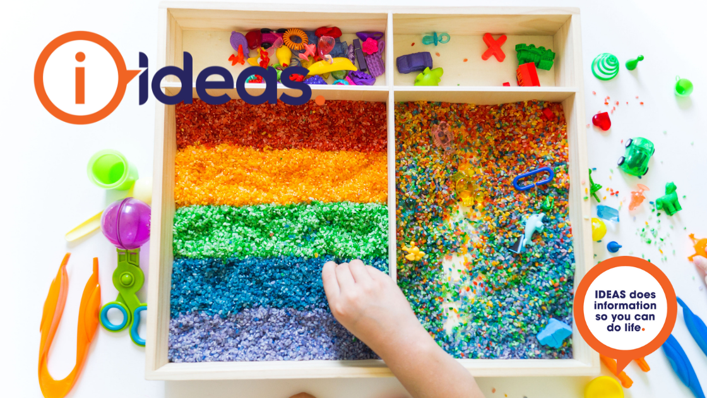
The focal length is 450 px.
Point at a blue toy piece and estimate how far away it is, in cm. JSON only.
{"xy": [534, 183], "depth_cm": 43.8}
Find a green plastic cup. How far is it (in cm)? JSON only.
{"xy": [111, 170], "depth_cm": 45.2}
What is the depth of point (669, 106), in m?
0.485
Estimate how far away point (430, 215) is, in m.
0.436
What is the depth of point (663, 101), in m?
0.485
